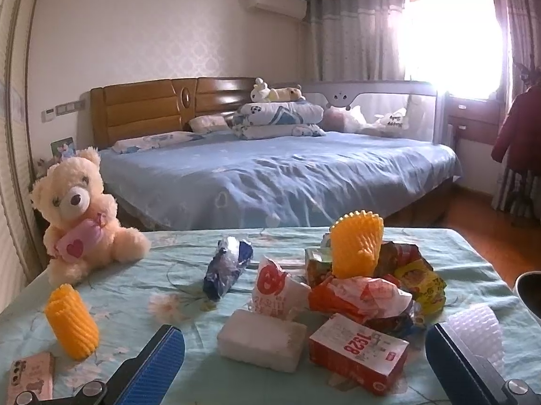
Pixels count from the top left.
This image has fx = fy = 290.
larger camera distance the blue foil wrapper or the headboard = headboard
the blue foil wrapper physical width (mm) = 43
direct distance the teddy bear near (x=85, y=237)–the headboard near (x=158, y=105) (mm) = 2201
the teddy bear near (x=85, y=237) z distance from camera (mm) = 354
